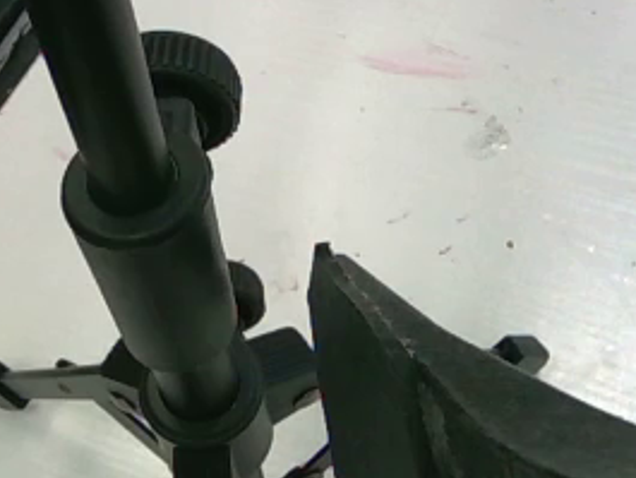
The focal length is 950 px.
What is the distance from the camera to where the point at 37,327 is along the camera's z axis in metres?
0.290

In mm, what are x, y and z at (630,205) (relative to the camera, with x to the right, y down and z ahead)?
(93, -11, 306)

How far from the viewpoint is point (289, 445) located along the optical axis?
270 mm

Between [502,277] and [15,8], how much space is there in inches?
8.59

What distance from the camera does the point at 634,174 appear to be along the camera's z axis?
0.311 meters

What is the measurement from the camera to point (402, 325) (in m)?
0.114

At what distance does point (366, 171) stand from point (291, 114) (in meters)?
0.036

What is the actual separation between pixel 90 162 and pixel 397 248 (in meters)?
0.197

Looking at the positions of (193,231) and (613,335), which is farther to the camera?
(613,335)

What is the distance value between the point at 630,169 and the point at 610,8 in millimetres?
70

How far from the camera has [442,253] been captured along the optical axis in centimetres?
29.9

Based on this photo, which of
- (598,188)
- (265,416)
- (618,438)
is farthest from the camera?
(598,188)

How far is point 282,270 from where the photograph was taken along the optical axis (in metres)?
0.298

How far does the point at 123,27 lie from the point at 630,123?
256 millimetres

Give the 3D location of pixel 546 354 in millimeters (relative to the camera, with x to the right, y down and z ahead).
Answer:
(61, 31, 276)

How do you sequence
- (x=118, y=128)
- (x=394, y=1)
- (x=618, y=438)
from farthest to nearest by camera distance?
(x=394, y=1), (x=118, y=128), (x=618, y=438)

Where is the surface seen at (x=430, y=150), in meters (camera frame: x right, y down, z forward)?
(0.036, -0.030, 0.320)

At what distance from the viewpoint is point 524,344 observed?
272 millimetres

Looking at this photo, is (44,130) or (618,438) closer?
(618,438)

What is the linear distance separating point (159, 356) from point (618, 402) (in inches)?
6.68

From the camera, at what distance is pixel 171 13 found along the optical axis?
359mm

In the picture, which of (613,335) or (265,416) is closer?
(265,416)

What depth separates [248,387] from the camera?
167 mm
